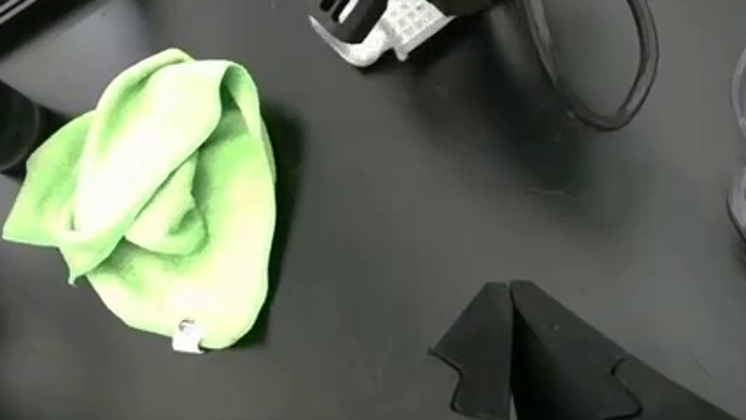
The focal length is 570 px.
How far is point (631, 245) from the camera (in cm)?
29.4
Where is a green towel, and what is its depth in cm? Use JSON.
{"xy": [146, 193], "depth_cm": 36.1}
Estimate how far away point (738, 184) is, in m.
0.282
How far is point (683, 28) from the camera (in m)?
0.319
